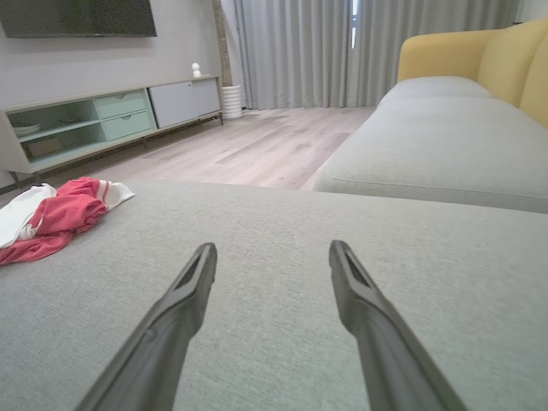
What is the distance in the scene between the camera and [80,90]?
2.127m

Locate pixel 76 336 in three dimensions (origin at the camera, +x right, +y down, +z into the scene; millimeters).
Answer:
(-169, 112, 225)

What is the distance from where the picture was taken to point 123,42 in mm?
2378

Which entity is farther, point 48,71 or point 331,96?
point 331,96

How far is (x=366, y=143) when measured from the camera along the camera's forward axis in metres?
0.742

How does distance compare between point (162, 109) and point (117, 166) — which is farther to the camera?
point (162, 109)

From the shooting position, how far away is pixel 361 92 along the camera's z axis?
11.256 feet

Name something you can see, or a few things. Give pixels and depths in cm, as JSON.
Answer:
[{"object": "garment", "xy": [25, 228], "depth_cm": 33.9}]

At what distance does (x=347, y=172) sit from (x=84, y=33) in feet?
7.716

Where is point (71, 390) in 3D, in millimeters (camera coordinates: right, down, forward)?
(-147, 134, 186)

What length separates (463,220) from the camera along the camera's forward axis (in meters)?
0.331

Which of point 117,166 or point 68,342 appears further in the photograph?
point 117,166

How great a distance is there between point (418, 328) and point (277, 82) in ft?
13.008

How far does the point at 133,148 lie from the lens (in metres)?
2.514

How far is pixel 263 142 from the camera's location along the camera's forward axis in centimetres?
230.4

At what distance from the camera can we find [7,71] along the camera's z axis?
1.709 metres

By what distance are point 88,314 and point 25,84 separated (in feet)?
7.580

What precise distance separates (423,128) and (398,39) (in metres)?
2.907
